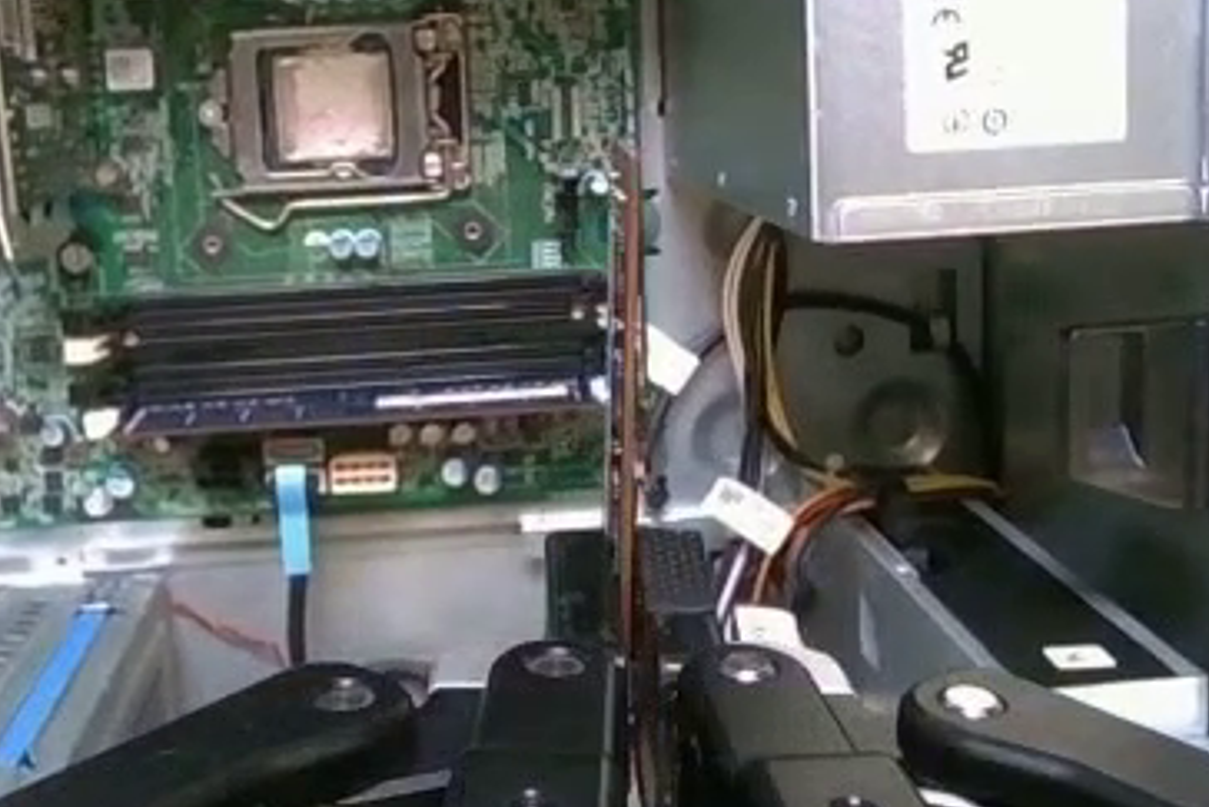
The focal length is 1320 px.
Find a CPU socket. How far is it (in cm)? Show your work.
Location: (330, 107)
Edges: (223, 114), (465, 103)
Size in pixels = √((465 − 223)² + (114 − 103)²) = 242 px
Real size ≈ 6.8 cm
Distance = focal length × real size / size in pixels = 1320 × 6.8 / 242 = 37.1 cm
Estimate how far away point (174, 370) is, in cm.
37.6
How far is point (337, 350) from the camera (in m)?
0.379
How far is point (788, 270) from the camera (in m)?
0.400
